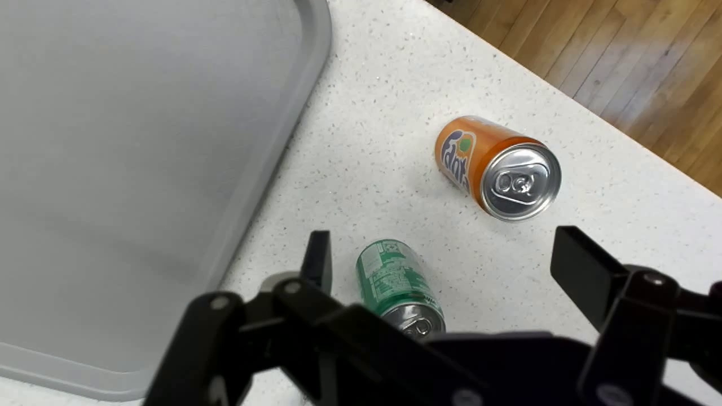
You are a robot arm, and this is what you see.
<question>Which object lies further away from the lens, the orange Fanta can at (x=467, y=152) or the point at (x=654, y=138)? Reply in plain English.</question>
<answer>It would be the point at (x=654, y=138).</answer>
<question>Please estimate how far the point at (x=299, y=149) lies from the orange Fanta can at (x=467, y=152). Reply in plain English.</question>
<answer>My estimate is 139 mm.</answer>
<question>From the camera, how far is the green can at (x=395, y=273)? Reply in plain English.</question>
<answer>Roughly 316 mm from the viewpoint.</answer>
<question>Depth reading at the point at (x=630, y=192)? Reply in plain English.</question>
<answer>That's 395 mm.</answer>
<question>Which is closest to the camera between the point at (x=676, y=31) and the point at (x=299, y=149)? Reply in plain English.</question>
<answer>Looks like the point at (x=299, y=149).</answer>
